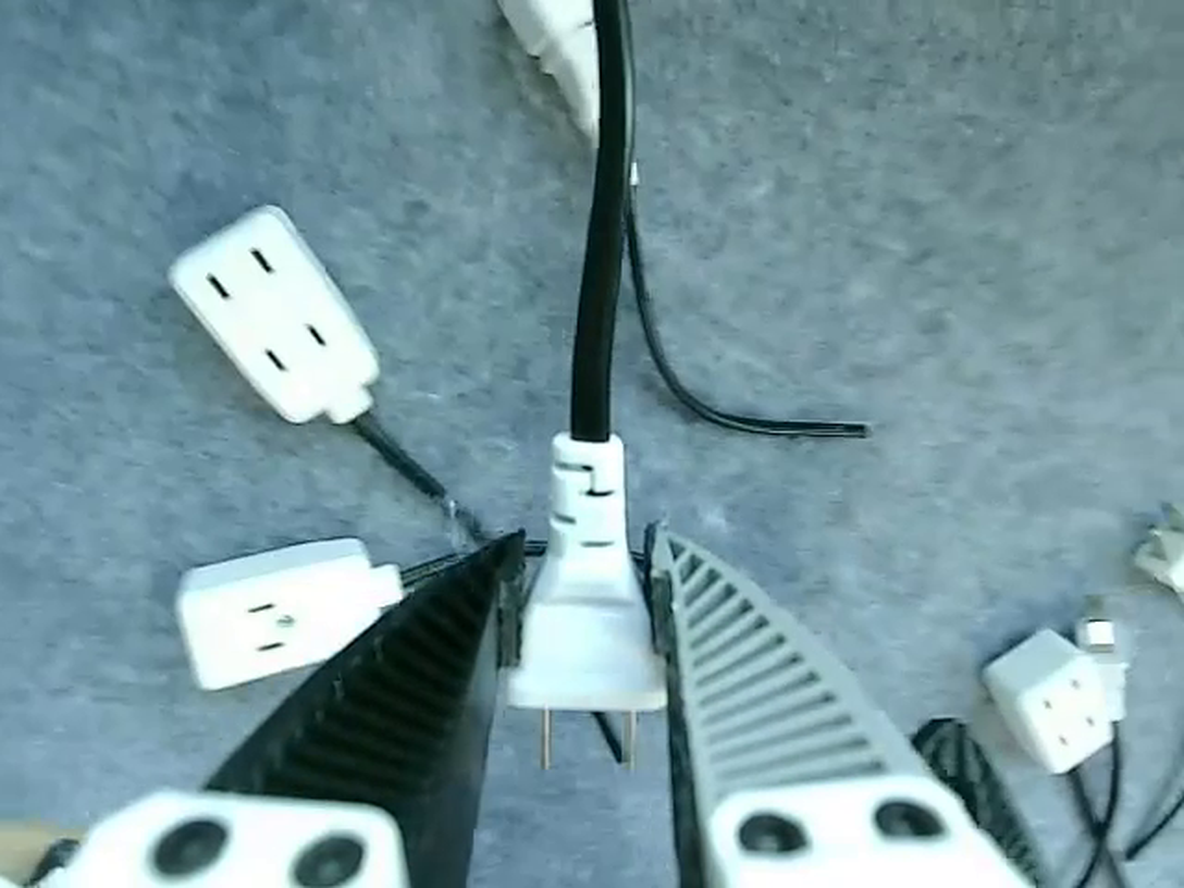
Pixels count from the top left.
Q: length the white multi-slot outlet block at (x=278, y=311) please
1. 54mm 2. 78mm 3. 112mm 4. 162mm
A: 1.
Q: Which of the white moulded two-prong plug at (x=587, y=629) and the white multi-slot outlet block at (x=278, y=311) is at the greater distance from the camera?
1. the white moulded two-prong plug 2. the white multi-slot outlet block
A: 2.
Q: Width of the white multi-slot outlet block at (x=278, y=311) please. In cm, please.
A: 3.1cm
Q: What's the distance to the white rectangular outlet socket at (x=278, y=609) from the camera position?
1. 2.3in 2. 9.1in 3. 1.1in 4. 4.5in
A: 2.
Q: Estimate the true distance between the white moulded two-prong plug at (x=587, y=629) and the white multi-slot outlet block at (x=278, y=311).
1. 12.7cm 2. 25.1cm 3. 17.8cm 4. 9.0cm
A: 1.
